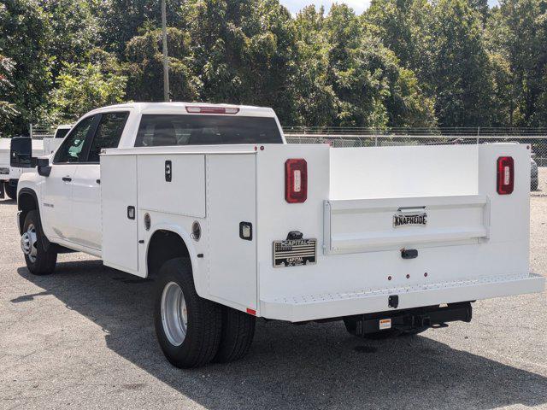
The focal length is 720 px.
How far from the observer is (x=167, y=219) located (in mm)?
5766

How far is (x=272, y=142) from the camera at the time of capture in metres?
8.00

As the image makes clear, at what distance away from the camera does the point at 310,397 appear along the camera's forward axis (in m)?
5.09

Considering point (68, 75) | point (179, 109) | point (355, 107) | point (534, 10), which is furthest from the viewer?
point (534, 10)

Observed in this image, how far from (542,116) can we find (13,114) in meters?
51.0

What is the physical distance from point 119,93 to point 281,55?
10.4m

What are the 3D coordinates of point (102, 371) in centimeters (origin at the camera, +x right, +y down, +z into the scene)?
(-135, 131, 570)

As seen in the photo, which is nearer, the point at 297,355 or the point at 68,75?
the point at 297,355

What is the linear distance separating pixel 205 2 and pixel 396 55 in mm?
33153

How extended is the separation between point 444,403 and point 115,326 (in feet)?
11.3

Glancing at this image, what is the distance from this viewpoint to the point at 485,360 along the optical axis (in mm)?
5969

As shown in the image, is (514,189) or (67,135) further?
(67,135)

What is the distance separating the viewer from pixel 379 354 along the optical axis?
20.2 ft

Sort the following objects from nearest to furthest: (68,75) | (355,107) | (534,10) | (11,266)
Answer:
(11,266) < (68,75) < (355,107) < (534,10)

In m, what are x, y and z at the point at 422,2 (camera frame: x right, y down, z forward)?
(15.02, -20.44, 72.69)

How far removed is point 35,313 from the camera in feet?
24.8

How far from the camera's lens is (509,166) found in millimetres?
5602

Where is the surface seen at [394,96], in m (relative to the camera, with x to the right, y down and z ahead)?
(8.60, -7.75, 51.34)

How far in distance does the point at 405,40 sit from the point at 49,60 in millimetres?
41396

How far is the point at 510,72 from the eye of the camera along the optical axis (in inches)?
2660

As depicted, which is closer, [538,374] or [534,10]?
[538,374]

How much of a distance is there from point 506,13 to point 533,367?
70.8 m

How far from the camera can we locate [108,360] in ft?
19.6
